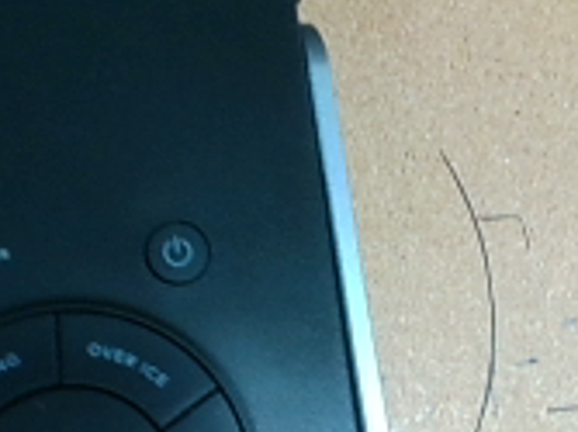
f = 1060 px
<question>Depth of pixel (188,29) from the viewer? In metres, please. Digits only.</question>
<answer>0.212</answer>
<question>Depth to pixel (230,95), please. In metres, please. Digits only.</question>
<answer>0.210</answer>
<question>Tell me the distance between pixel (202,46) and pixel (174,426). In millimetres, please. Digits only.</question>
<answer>75</answer>
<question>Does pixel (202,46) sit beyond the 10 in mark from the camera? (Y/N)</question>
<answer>N</answer>
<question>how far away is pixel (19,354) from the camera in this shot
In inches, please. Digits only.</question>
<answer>7.4</answer>
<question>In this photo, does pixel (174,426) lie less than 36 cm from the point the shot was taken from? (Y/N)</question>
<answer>Y</answer>
